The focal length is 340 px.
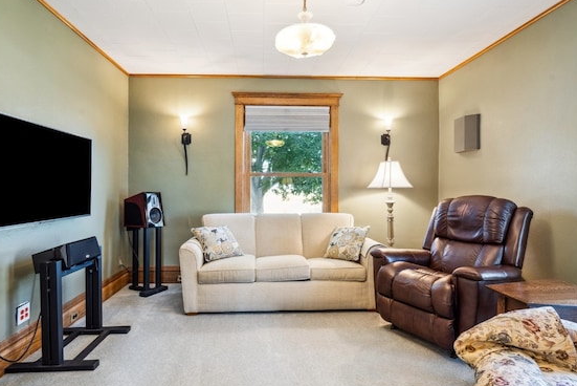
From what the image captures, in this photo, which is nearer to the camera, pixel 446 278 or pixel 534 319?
pixel 534 319

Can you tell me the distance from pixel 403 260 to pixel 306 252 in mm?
1159

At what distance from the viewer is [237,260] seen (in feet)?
10.8

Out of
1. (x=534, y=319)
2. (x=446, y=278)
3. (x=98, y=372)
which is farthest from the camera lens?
(x=446, y=278)

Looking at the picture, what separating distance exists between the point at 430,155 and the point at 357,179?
3.26 feet

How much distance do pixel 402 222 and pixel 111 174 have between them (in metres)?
3.52

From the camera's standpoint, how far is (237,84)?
4.16 meters

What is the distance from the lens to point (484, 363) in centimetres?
123

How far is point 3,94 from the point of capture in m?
2.06

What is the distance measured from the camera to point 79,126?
2937 millimetres

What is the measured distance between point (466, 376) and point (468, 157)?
2.41 meters

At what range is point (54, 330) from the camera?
2072mm

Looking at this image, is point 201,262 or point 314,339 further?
point 201,262

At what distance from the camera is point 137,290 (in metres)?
3.72

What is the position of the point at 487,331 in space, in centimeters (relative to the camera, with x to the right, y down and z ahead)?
(76, 53, 133)

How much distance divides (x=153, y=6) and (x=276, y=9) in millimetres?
946

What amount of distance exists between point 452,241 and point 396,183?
0.99 m

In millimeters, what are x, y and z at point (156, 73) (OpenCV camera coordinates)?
(-1616, -1452, 4044)

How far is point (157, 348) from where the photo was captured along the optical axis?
2.41m

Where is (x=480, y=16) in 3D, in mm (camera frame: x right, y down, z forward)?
(1533, -1418, 2801)

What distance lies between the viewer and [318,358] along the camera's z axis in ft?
7.63

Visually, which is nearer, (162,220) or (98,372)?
(98,372)

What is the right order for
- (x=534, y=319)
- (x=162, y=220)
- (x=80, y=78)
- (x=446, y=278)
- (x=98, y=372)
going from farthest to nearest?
(x=162, y=220) > (x=80, y=78) > (x=446, y=278) > (x=98, y=372) > (x=534, y=319)
